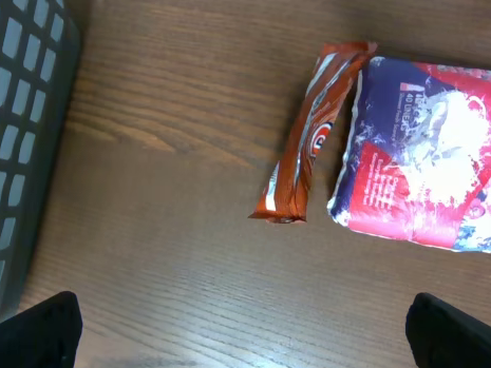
### Left or right of the claw is the orange-brown snack bar located at (x=313, y=133)?
right

### How far ahead, along the approach direction, is the orange-brown snack bar located at (x=313, y=133) from the gripper fingers?
21.3 cm

